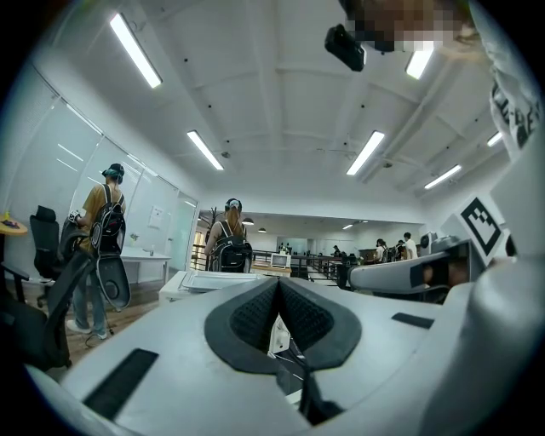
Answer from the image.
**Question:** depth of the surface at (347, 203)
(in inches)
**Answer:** 142.1 in.

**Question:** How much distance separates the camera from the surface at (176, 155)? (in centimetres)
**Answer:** 264.5 cm.

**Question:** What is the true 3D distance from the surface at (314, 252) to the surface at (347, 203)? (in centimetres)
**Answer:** 205.2 cm.

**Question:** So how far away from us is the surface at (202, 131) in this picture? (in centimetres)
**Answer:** 244.2 cm.

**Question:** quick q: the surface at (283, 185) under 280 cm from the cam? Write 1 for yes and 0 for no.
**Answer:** 0

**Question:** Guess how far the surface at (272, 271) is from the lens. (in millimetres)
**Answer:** 2445 mm.

